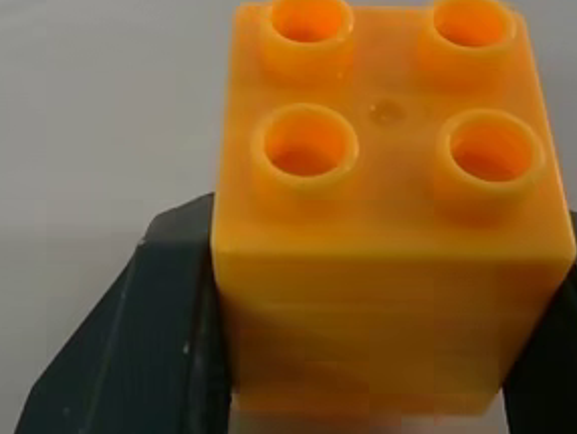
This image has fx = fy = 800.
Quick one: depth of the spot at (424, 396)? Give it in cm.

8.9 centimetres.

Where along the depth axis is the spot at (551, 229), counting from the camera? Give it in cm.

7.0 centimetres.

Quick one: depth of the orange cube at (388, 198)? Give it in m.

0.072 metres.

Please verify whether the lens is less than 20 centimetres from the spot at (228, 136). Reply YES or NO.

YES.

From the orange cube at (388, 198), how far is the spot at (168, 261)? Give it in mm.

21 millimetres.

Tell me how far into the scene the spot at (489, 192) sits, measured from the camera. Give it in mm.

68 millimetres.

